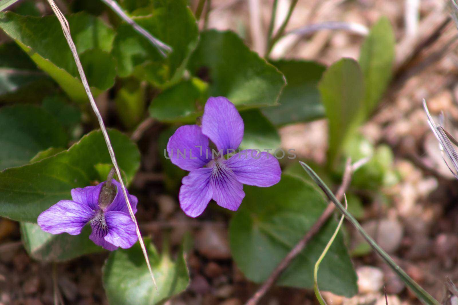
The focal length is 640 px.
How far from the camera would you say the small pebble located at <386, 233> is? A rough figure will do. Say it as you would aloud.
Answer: fourteen centimetres
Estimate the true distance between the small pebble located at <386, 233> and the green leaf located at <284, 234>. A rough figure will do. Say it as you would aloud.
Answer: three centimetres
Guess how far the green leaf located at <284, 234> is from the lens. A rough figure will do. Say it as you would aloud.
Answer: thirteen centimetres
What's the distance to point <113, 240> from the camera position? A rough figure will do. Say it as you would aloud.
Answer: ten centimetres
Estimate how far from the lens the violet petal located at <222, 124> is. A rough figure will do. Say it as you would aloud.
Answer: ten centimetres
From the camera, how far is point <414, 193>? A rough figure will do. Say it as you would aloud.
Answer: fifteen centimetres
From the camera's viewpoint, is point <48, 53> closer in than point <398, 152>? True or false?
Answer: true
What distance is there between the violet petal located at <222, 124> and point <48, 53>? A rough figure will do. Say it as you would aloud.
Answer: three centimetres
